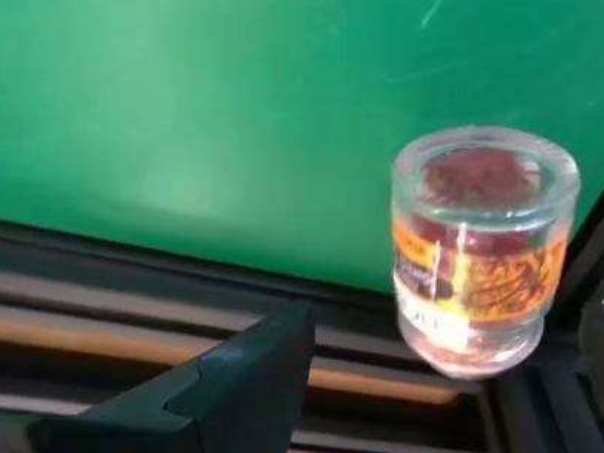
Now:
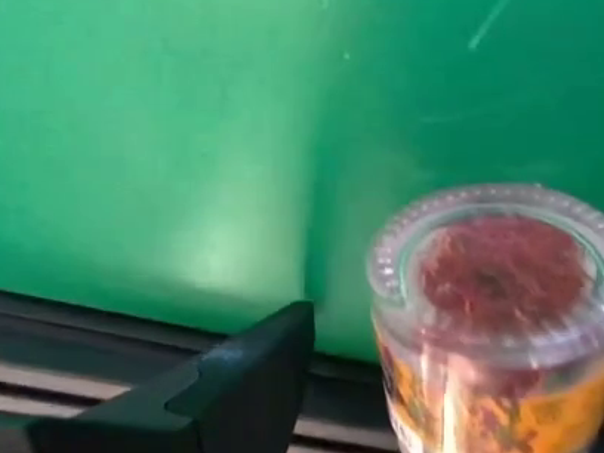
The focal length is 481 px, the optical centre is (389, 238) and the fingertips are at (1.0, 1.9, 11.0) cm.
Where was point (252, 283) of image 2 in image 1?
[236, 213]
